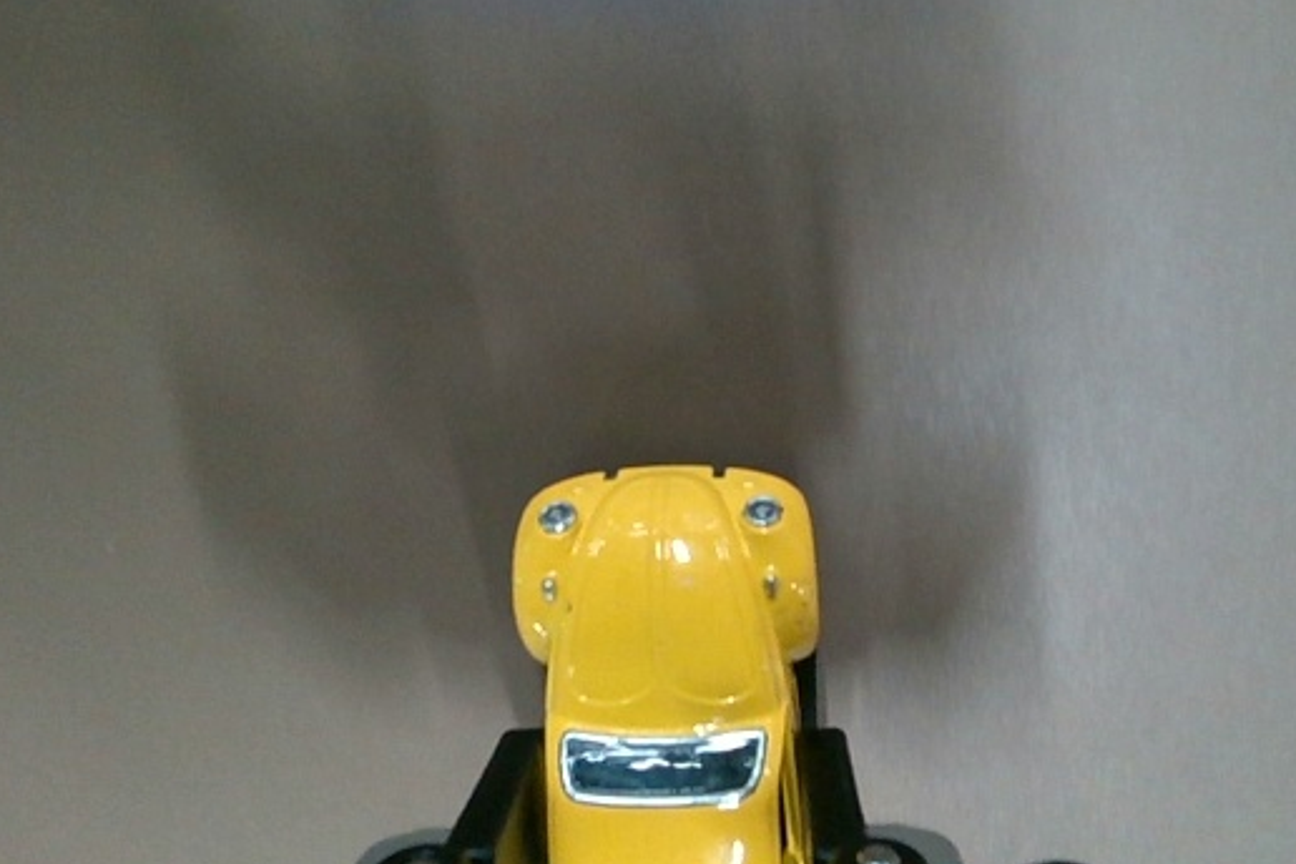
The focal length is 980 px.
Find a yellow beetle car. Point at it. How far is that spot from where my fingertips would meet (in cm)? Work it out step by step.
Where the fingertips would meet: pixel (675, 774), depth: about 16.4 cm
Yellow beetle car: pixel (664, 578), depth: about 13.9 cm
Ahead = object depth - fingertip depth = 13.9 - 16.4 = -2.5 cm
Right of the fingertips: about 0.0 cm
Down from the fingertips: about -3.7 cm
Total distance = sqrt(ahead^2 + right^2 + down^2) = sqrt((-2.5)^2 + 0.0^2 + (-3.7)^2) = 4.5 cm
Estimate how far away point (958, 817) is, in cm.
17.0
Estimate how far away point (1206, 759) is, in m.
0.16
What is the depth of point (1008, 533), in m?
0.16
